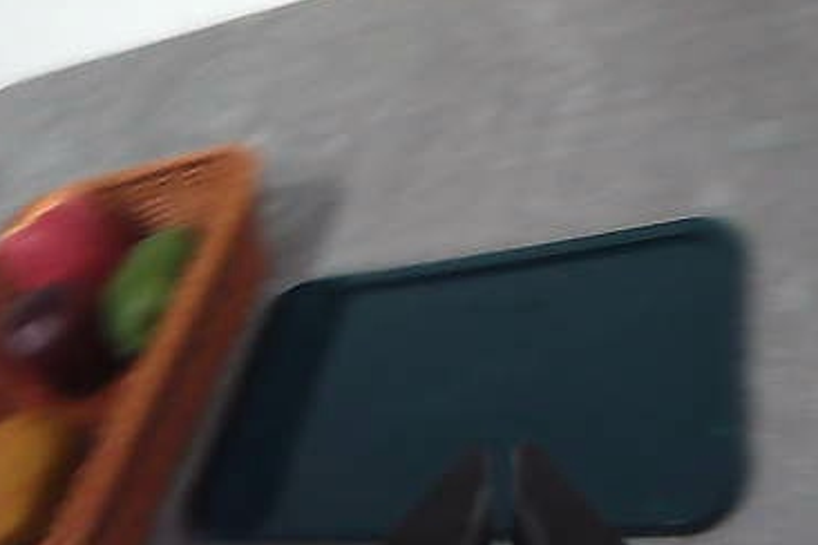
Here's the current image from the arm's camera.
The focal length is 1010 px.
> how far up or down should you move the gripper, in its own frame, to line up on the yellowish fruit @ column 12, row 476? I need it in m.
Down 0.205 metres.
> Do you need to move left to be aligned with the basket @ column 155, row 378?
Yes.
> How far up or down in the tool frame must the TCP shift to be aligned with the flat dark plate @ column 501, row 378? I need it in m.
Down 0.157 metres.
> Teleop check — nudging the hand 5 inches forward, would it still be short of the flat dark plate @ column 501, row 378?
Yes.
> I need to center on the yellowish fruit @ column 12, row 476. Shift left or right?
Left.
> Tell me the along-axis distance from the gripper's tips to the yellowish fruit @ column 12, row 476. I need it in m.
Approx. 0.300 metres.
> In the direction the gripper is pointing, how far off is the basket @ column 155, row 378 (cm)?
Approx. 31.3 centimetres.
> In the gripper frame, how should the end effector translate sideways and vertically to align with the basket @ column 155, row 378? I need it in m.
Left 0.160 metres; down 0.160 metres.
